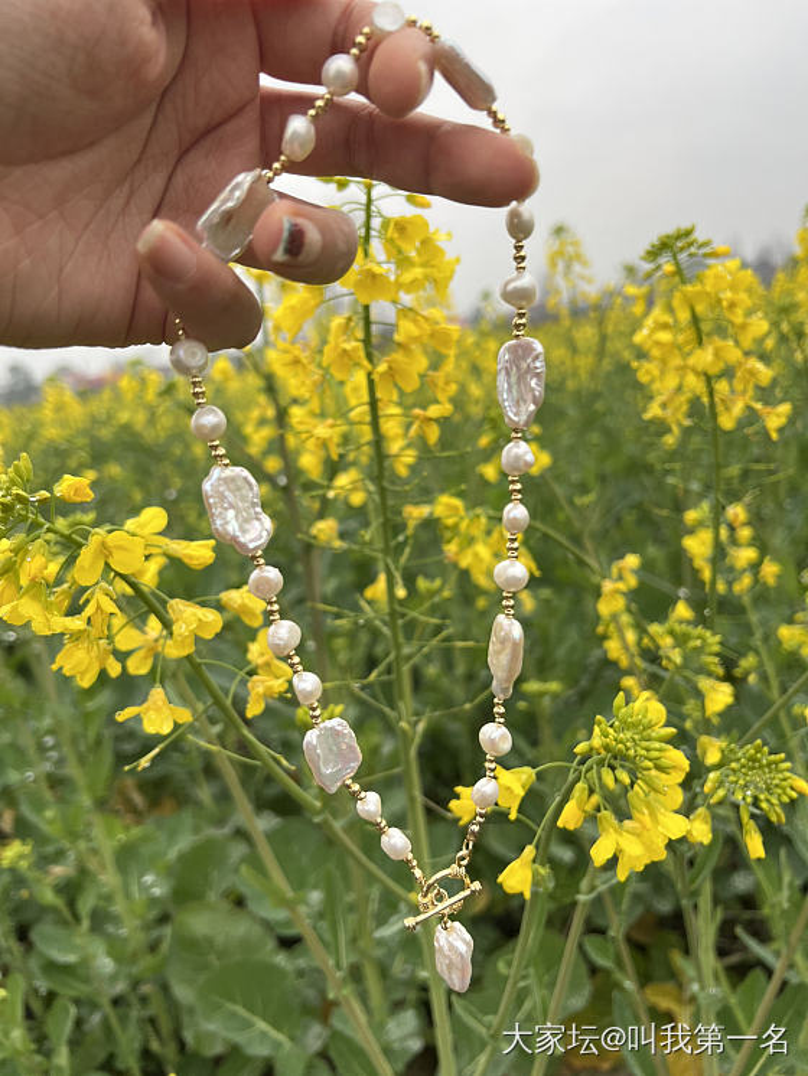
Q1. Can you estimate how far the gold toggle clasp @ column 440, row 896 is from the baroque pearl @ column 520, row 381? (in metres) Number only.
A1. 0.131

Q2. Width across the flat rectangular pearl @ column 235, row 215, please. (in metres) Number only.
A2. 0.011

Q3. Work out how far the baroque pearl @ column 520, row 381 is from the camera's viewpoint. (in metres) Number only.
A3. 0.284

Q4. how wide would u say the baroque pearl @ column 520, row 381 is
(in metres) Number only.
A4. 0.011

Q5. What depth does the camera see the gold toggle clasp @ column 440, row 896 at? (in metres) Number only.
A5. 0.292

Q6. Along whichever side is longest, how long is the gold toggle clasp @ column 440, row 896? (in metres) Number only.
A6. 0.019

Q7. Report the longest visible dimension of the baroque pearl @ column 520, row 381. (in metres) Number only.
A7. 0.023

